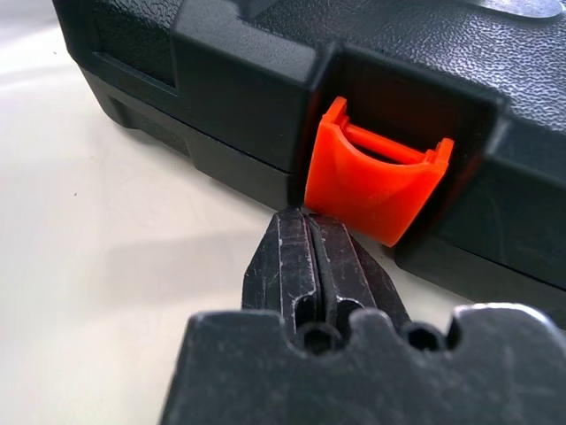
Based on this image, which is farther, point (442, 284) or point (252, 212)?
point (252, 212)

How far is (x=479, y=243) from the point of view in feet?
0.25

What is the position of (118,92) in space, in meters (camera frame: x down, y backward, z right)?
(-0.037, -0.108, -0.050)

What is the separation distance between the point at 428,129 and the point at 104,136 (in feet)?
0.39

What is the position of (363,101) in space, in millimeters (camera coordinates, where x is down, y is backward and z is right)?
(-24, -75, 18)

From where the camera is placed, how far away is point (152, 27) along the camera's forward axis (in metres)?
0.08

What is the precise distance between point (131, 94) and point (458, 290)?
0.11 meters

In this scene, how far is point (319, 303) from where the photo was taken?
6.3 centimetres

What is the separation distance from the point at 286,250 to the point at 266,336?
2.4 cm

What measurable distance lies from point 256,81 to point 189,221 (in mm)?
60

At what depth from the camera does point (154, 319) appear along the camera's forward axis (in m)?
0.10

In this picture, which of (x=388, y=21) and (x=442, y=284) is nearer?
(x=388, y=21)

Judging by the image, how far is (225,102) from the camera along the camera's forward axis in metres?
0.08

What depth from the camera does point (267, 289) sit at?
0.06 metres

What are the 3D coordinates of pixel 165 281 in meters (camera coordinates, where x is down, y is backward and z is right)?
(0.021, -0.108, -0.035)

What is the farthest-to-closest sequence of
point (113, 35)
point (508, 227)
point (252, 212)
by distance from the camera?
point (252, 212), point (113, 35), point (508, 227)

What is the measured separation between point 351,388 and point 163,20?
0.272 ft

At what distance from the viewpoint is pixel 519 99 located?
0.211ft

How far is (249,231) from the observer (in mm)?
118

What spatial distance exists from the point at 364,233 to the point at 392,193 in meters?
0.02

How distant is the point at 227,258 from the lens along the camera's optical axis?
0.11m

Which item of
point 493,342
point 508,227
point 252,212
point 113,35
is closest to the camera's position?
point 493,342

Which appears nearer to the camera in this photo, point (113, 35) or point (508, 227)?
point (508, 227)
